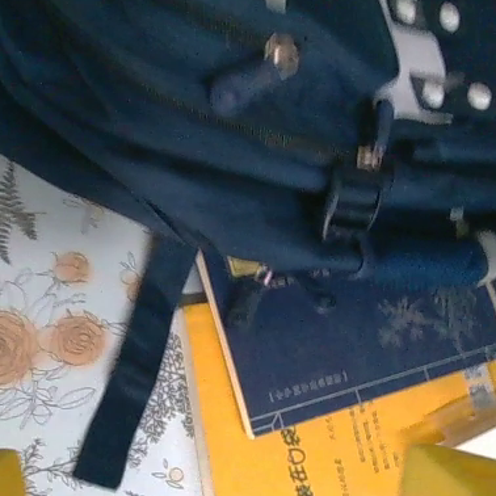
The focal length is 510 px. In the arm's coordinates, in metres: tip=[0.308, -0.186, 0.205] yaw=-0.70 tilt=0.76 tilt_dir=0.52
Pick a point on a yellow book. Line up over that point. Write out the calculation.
Yellow book: at (305, 494)
Going straight down, the gripper lands at: (102, 436)
Error right in the picture ≈ 0.107 m
Error up in the picture ≈ -0.033 m
Picture right, in the arm's axes = (cos(yaw), sin(yaw)) = (cos(-0.70), sin(-0.70)) = (0.765, -0.644)
Picture up, in the arm's axes = (-sin(yaw), cos(yaw)) = (0.644, 0.765)
Move = error right * picture right + error up * picture up = 0.107 * (0.765, -0.644) + (-0.033) * (0.644, 0.765) = (0.061, -0.094) m
Target = tip + move = (0.308, -0.186) + (0.061, -0.094) = (0.369, -0.280) m
Length of the move = sqrt(0.061^2 + (-0.094)^2) = 0.112 m
Already lined up (within 0.02 m)? 0.112 >= 0.02, so no
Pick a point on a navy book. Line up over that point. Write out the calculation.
Navy book: at (370, 348)
Going straight down, the gripper lands at: (102, 436)
Error right in the picture ≈ 0.145 m
Error up in the picture ≈ 0.045 m
Picture right, in the arm's axes = (cos(yaw), sin(yaw)) = (cos(-0.70), sin(-0.70)) = (0.765, -0.644)
Picture up, in the arm's axes = (-sin(yaw), cos(yaw)) = (0.644, 0.765)
Move = error right * picture right + error up * picture up = 0.145 * (0.765, -0.644) + 0.045 * (0.644, 0.765) = (0.140, -0.059) m
Target = tip + move = (0.308, -0.186) + (0.140, -0.059) = (0.448, -0.245) m
Length of the move = sqrt(0.140^2 + (-0.059)^2) = 0.152 m
Already lined up (within 0.02 m)? 0.152 >= 0.02, so no
